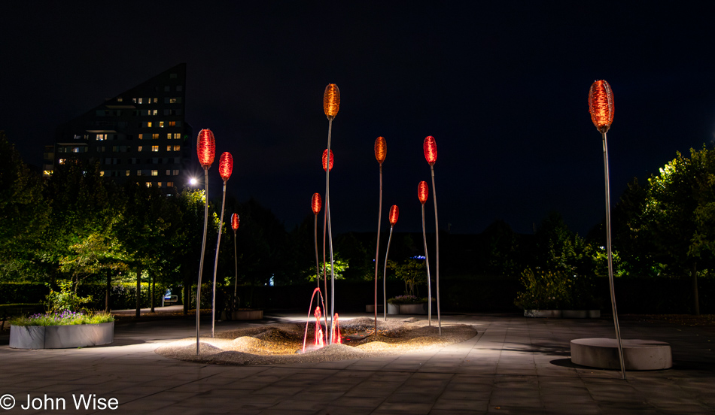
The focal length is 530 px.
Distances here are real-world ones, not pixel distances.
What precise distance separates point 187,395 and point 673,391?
6.12 m

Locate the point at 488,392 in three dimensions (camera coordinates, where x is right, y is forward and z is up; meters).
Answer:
(1.65, 6.71, -2.32)

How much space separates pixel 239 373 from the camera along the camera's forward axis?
8.30m

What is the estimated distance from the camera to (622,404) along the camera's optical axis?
606 centimetres

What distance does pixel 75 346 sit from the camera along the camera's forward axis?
12.1 m

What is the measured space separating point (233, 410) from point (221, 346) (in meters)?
6.02

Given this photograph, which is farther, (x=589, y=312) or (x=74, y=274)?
(x=589, y=312)

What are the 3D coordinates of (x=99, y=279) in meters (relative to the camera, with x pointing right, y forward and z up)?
(-13.11, 27.19, -3.66)

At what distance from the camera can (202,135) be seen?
11.3 m

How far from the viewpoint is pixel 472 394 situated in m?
6.57

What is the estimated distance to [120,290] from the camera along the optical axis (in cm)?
3409

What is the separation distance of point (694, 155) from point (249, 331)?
19931 mm

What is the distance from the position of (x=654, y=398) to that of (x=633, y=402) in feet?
1.46

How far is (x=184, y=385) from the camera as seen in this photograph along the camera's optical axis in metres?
7.29

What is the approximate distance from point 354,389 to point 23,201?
50.4 feet

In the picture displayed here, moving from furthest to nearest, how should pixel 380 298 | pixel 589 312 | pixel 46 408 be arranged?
1. pixel 380 298
2. pixel 589 312
3. pixel 46 408

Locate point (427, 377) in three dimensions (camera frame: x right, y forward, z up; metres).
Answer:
(1.02, 7.83, -2.49)

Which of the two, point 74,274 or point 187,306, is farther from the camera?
point 187,306

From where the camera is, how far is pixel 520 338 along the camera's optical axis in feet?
44.4

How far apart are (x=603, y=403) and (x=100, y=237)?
1603cm

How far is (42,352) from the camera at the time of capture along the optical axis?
36.3 ft

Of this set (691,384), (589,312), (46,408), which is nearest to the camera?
(46,408)

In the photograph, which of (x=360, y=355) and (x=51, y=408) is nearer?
(x=51, y=408)
